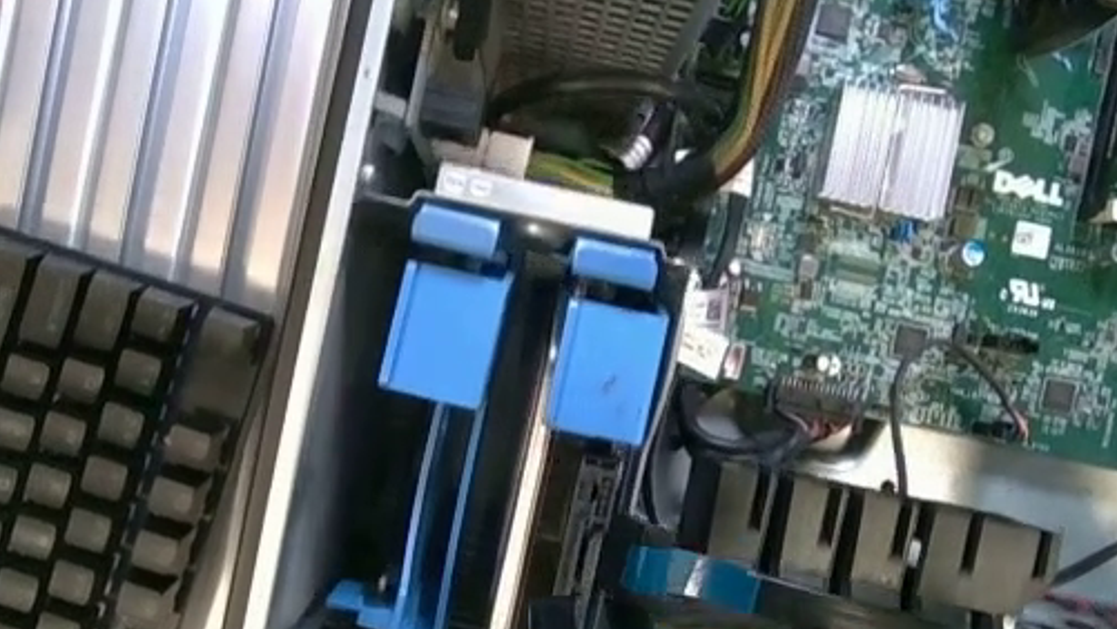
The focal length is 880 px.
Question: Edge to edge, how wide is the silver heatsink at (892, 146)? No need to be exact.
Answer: 4 centimeters

